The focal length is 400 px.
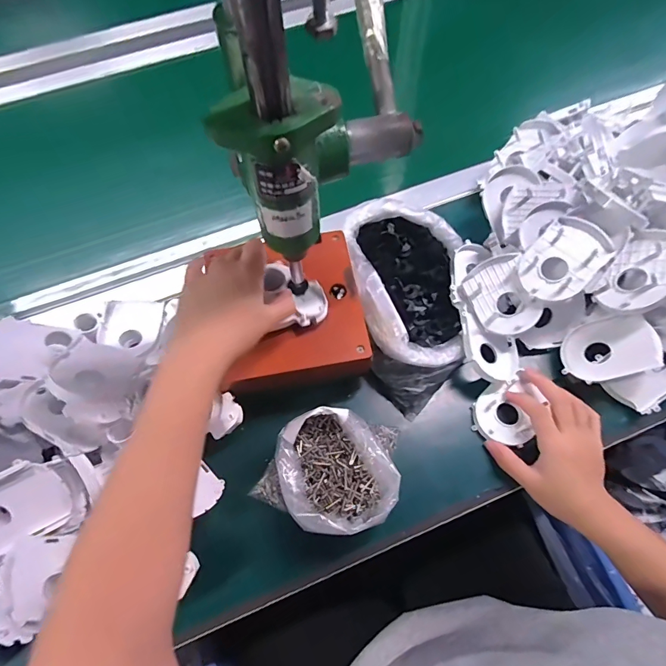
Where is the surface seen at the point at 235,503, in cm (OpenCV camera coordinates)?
(-9.8, 17.1, 38.2)

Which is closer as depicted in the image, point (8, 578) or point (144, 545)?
point (144, 545)

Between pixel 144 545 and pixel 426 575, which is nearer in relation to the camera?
pixel 144 545

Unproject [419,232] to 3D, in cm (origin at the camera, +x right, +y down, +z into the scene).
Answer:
(10.3, -11.7, 48.8)

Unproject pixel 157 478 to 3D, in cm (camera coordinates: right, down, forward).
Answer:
(-12.0, 10.0, 26.3)

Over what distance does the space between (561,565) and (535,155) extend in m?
0.529

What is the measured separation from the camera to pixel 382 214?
46.8cm

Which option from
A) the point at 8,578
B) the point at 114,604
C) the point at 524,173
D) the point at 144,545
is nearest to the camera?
the point at 114,604

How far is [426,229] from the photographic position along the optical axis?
0.483m

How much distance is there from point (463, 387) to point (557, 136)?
0.312 m

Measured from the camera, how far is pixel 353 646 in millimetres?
488

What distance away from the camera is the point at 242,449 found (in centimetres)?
40.6

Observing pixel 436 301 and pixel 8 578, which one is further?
pixel 436 301

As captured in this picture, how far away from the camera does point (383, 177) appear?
3.782 feet

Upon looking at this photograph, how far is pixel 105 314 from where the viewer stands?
1.462 feet

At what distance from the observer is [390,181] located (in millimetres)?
1149

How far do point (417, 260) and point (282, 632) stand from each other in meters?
0.504

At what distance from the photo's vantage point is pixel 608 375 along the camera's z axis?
398 mm

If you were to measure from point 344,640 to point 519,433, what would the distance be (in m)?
0.363

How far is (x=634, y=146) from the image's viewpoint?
47.4 centimetres

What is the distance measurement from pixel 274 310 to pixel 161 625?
9.10 inches

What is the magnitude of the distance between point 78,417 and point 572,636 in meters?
0.400

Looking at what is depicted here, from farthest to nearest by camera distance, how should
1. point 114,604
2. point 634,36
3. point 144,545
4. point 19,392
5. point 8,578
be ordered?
1. point 634,36
2. point 19,392
3. point 8,578
4. point 144,545
5. point 114,604
